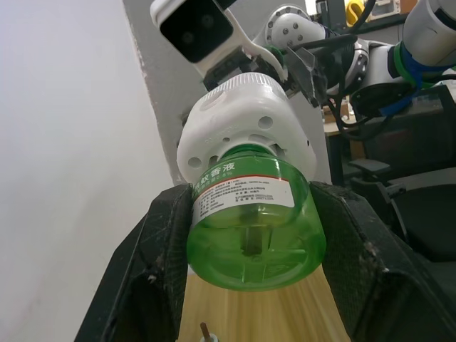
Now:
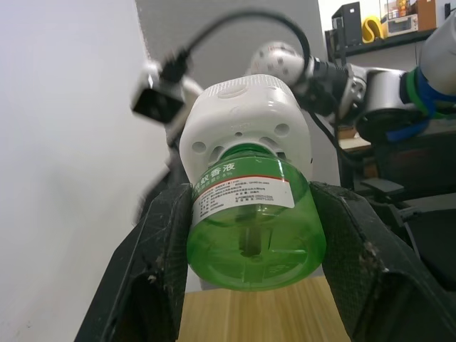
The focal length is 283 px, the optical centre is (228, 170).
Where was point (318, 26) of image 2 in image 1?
[304, 8]
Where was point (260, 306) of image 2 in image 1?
hidden
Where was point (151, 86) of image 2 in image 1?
moved
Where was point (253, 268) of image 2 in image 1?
on the gripper
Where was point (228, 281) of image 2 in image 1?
on the gripper
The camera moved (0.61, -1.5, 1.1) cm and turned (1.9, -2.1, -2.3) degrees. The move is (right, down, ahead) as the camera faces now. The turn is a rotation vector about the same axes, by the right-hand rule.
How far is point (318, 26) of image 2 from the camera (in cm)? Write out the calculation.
Same point in image 1: (304, 8)
Lens distortion: small
Corrected for the turn = (304, 8) rotated by (-1.9, 2.1, 2.3) degrees = (320, 22)
Disparity in y = 22 - 26 = -4 px, too small to triangulate
Depth by eye: about 54.0 cm
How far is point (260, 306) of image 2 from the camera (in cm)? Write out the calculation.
Same point in image 1: hidden, so can't triangulate
Depth by eye: about 47.6 cm
